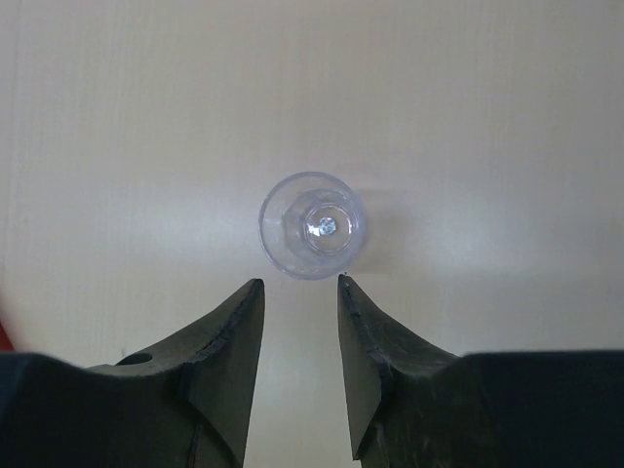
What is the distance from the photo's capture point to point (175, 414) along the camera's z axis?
0.056m

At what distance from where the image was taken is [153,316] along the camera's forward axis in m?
0.327

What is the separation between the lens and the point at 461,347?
275mm

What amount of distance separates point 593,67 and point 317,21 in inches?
7.90

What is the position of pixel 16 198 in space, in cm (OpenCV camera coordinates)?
(-28.2, -3.6, 36.0)

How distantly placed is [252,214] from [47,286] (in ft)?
0.686

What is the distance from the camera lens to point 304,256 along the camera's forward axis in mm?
300

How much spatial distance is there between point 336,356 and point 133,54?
1.022 feet

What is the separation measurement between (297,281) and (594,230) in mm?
211

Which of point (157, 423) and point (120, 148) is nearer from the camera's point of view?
point (157, 423)

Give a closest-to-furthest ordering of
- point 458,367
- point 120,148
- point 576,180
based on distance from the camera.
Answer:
point 458,367
point 576,180
point 120,148

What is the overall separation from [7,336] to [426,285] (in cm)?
38.3

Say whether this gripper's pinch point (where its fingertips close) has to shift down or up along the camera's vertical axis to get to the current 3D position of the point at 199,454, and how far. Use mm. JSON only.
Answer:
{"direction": "down", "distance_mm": 21}

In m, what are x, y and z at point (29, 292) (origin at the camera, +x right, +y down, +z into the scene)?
(-0.264, 0.051, 0.354)

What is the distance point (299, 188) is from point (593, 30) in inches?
9.11

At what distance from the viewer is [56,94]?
353mm

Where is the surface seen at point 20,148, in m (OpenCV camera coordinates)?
(-0.277, -0.083, 0.360)

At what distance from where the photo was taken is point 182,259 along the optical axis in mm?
322

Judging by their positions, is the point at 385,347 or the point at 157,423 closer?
the point at 157,423

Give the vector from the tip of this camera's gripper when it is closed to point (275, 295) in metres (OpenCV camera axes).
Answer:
(-0.025, 0.027, 0.154)

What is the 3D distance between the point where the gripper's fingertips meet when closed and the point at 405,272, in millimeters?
154

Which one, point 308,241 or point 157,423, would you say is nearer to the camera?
point 157,423

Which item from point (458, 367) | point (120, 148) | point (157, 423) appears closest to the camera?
point (458, 367)

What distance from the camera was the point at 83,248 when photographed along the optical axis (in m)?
0.343

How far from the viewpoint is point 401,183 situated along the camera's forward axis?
287 mm

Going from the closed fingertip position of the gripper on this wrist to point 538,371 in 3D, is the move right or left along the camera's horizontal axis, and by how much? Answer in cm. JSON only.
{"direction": "right", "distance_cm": 2.5}

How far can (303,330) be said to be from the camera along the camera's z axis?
30.0 cm
